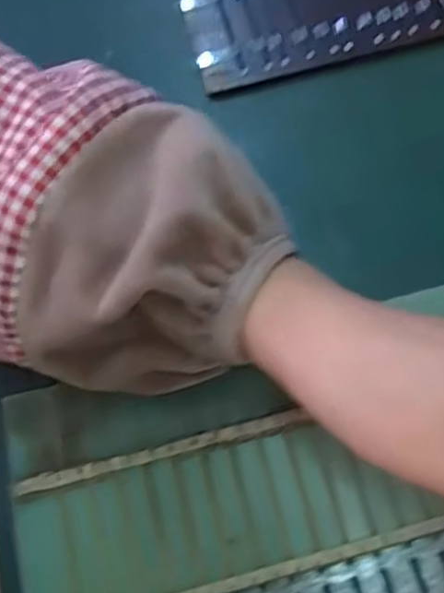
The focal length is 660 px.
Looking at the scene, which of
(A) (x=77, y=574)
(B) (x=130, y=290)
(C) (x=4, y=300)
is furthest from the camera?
(A) (x=77, y=574)

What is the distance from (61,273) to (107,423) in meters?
0.091

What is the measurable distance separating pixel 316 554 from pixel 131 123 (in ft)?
0.604

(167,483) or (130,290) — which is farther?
(167,483)

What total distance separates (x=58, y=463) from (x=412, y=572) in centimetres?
15.5

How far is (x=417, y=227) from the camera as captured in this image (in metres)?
0.331

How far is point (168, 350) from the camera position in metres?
0.247

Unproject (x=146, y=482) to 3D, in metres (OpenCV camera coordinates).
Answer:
(-0.030, 0.078, 0.280)

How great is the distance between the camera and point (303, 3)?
0.353 meters

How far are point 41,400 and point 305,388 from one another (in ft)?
0.459

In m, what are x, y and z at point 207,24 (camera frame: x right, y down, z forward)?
(-0.006, -0.147, 0.355)

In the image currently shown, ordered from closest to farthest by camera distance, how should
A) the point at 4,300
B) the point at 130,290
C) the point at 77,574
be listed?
the point at 130,290 → the point at 4,300 → the point at 77,574

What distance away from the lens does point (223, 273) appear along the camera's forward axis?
222mm

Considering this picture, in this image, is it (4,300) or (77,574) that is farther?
(77,574)

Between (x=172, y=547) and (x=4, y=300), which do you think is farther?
(x=172, y=547)

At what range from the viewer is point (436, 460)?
195 millimetres

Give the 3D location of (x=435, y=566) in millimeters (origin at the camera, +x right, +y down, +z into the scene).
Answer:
(88, 111, 263)

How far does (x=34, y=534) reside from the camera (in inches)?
10.93

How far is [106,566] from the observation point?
0.272m

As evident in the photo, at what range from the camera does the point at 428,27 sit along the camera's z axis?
340 millimetres

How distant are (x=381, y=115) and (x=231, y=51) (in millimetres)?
86

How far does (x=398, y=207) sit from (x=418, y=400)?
161mm

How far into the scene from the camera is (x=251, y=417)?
284 millimetres
